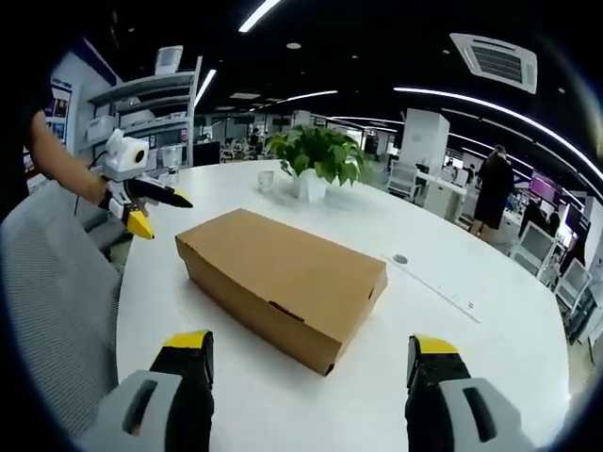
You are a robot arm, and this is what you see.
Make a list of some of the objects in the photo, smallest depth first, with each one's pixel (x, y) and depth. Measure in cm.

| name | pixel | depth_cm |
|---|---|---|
| brown cardboard box | [306, 295] | 20.3 |
| green potted plant | [316, 157] | 64.6 |
| clear glass cup | [266, 179] | 80.4 |
| computer monitor | [207, 153] | 231.9 |
| white office chair | [402, 177] | 290.4 |
| white office chair | [461, 179] | 382.3 |

